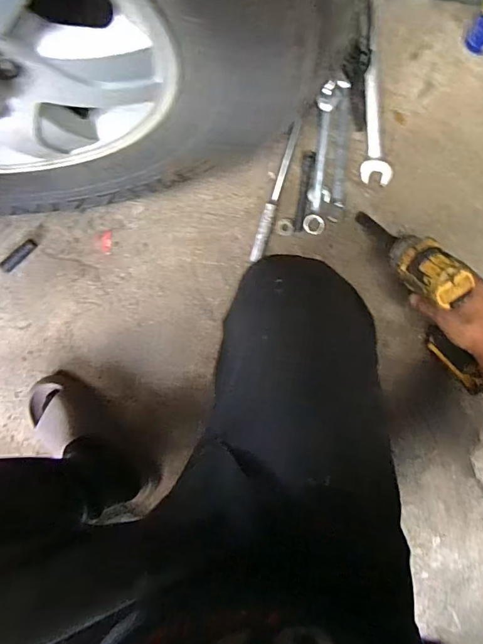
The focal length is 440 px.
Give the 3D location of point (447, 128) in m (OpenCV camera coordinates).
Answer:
(0.327, -0.307, 0.701)

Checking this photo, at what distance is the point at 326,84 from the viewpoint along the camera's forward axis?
28.20 inches

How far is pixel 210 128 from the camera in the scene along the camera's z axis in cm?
48.2

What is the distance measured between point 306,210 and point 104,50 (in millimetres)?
426

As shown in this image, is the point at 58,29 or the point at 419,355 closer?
the point at 58,29

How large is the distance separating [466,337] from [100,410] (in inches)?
23.99

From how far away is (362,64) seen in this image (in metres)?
0.669

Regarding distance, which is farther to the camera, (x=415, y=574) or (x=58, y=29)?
(x=415, y=574)

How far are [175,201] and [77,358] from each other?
34.0cm

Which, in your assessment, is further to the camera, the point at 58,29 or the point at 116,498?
the point at 116,498

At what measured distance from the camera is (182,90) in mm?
430

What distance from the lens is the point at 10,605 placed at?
0.404 metres

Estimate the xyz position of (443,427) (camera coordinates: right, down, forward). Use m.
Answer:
(0.340, 0.177, 0.743)

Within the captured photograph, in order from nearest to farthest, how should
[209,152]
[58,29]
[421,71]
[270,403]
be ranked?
[58,29] < [270,403] < [209,152] < [421,71]

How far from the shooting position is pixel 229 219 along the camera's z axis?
76.6 cm

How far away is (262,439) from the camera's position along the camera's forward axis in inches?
16.95

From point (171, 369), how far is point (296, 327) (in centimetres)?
40.7

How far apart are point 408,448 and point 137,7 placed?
0.729 m

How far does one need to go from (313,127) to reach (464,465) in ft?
2.031

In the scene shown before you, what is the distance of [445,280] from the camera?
20.12 inches

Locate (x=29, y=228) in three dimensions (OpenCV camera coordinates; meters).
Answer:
(-0.396, -0.175, 0.823)

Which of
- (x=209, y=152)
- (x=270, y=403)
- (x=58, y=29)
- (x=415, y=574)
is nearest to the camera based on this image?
(x=58, y=29)

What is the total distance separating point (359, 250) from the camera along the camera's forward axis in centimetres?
73.5
